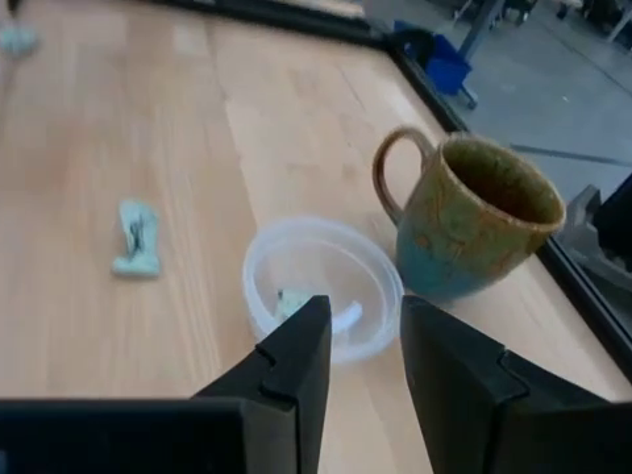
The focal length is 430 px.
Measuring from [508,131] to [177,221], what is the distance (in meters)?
3.00

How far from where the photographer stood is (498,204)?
1.108ft

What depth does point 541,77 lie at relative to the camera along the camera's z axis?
3939mm

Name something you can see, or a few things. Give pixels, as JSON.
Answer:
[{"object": "clear cup", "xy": [320, 285]}]

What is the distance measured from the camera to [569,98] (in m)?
3.75

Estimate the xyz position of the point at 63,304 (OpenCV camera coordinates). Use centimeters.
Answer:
(-15.1, 4.1, 25.5)

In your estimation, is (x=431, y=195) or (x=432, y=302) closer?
(x=431, y=195)

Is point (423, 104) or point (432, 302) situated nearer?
point (432, 302)

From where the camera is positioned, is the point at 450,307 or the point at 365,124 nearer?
the point at 450,307

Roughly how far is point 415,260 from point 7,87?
378 mm

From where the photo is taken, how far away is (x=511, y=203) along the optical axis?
32.9 cm

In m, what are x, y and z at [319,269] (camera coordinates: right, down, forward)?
(0.003, 0.023, 0.307)

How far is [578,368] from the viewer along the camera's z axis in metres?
0.35

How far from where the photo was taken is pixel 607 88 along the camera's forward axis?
169.67 inches

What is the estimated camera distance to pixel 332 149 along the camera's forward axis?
1.503ft

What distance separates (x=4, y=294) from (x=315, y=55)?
1.655 feet

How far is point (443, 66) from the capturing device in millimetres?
2929

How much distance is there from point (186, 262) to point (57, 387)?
0.358ft
